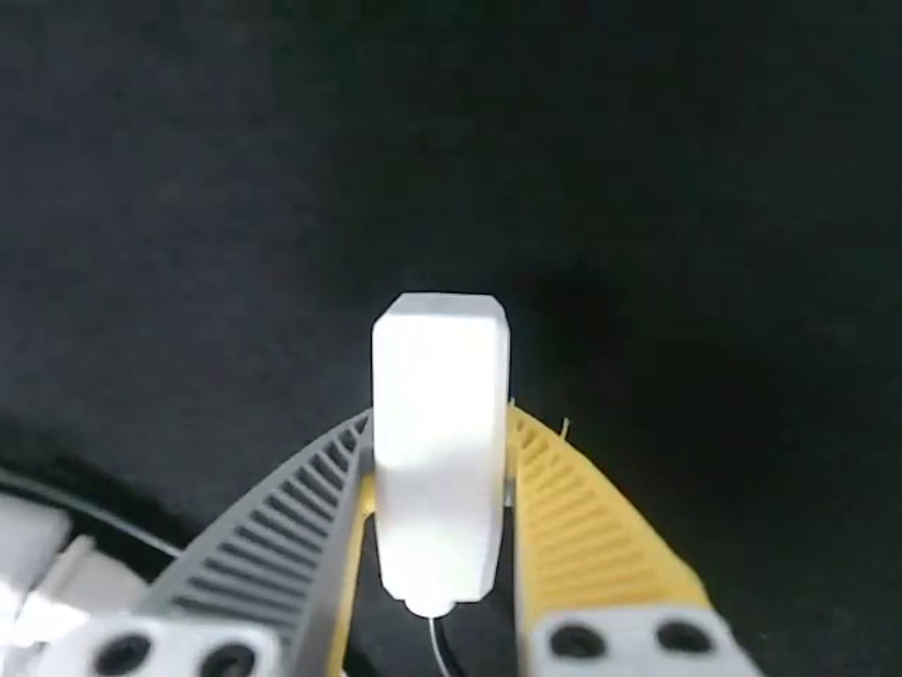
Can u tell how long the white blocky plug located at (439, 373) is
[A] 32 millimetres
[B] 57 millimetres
B
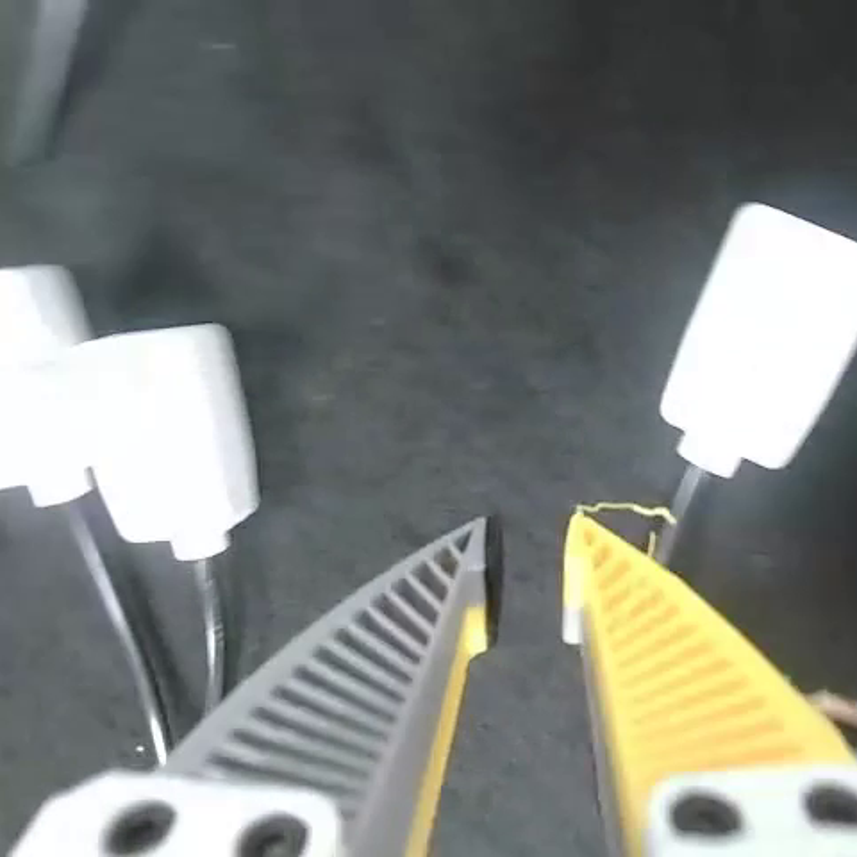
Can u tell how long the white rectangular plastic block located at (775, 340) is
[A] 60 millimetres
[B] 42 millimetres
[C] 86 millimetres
A
